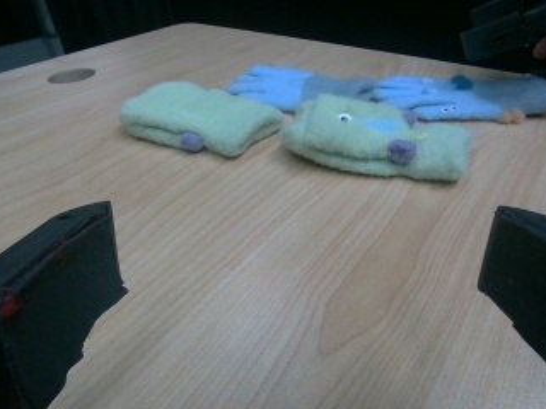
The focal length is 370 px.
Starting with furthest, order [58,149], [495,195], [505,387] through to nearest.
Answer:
[58,149], [495,195], [505,387]

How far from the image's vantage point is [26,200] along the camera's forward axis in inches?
8.56

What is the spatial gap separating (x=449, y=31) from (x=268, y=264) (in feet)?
1.487

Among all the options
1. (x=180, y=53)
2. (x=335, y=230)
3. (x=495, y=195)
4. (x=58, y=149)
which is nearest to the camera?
(x=335, y=230)

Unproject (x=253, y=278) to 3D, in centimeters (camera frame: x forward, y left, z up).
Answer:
(16.7, 0.9, -3.3)

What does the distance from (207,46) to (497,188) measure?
0.390m

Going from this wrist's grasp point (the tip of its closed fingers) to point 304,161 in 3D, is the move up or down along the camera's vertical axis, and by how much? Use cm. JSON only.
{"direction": "up", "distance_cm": 3.6}

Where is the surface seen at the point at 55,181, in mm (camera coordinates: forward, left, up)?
(234, 140, 15)

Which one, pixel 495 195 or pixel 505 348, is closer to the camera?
pixel 505 348

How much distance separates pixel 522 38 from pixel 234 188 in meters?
0.240

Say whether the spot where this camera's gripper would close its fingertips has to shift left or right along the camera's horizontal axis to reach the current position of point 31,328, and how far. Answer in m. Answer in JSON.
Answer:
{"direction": "left", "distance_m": 0.048}

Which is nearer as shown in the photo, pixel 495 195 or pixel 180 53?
pixel 495 195

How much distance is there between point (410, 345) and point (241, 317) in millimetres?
66

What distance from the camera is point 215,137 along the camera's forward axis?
24.8 cm

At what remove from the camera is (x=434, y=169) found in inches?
8.69

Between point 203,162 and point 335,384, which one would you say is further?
point 203,162

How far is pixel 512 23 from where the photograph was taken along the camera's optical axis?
272 millimetres

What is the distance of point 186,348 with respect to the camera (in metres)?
0.139

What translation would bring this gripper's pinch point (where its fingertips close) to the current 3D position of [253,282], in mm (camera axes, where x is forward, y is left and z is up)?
(51, 16, -27)

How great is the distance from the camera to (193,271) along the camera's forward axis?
170 mm

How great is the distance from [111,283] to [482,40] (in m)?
0.317

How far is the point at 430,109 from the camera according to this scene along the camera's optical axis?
28.6 cm

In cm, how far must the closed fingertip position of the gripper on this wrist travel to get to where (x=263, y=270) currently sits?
6.2

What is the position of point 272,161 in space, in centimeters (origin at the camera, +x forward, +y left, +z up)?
(24.7, 0.1, 2.9)

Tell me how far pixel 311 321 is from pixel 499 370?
0.223 ft

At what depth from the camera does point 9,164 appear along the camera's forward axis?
252 mm

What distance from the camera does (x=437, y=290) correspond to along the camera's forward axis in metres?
0.160
